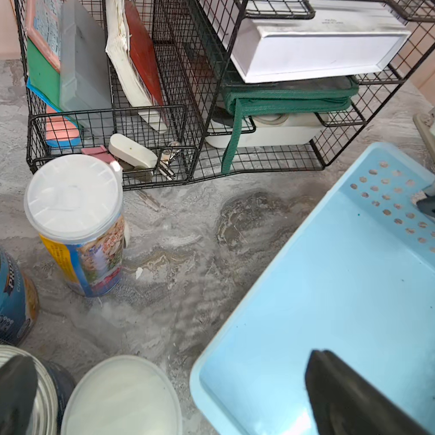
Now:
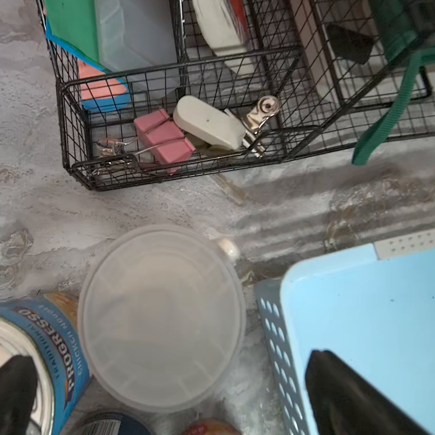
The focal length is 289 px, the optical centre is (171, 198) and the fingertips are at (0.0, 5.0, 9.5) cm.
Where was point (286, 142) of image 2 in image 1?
[187, 170]
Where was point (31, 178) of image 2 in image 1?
out of view
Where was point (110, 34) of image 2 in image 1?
[67, 91]
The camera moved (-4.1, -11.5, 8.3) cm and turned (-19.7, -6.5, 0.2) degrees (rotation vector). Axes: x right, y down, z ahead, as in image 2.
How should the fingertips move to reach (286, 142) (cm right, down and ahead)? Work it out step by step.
In image 1: (187, 170)
Lens distortion: small
With the camera's turn undone = (187, 170) rotated by (19.7, 6.5, -0.2) degrees = (224, 60)
Shift in y = 60 - 142 = -82 px
Pixels from centre = 60 - 198 = -138 px
Depth = (focal length * move down - pixels from centre * move ahead) / shift = (289 * (-11.5) - (-138) * 8.3) / (-82) = (-3323.5 - (-1145.4)) / (-82) = -2178.1 / (-82) = 26.6 cm
Right of the camera: about 10.6 cm
Down from the camera: about -4.9 cm
Offset = (right, down, depth) - fingertips = (10.6, -4.9, 26.6) - (0.0, 5.0, 9.5) = (10.6, -9.9, 17.1) cm
If I closed now, would that point be between the fingertips? no
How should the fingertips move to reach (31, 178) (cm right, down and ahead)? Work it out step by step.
In image 1: out of view, so can't triangulate
Estimated depth: about 26.5 cm
Right of the camera = (x - centre x) * depth / focal length = (31 - 171) * 26.5 / 289 = -12.8 cm
Down from the camera = (y - centre y) * depth / focal length = (178 - 198) * 26.5 / 289 = -1.8 cm
Offset = (right, down, depth) - fingertips = (-12.8, -1.8, 26.5) - (0.0, 5.0, 9.5) = (-12.8, -6.8, 17.0) cm
If I closed now, would that point be between the fingertips? no
